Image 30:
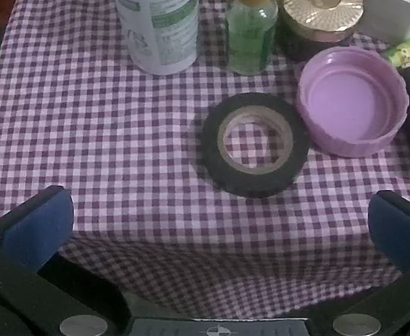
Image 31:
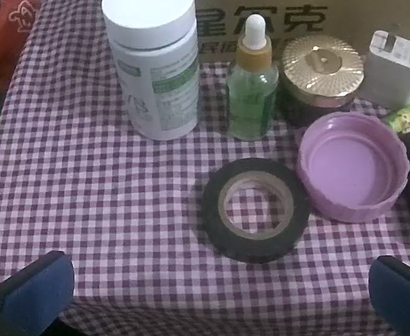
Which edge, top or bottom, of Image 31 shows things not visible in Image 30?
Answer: top
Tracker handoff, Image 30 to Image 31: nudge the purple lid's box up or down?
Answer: down
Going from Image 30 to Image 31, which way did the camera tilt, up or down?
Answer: up
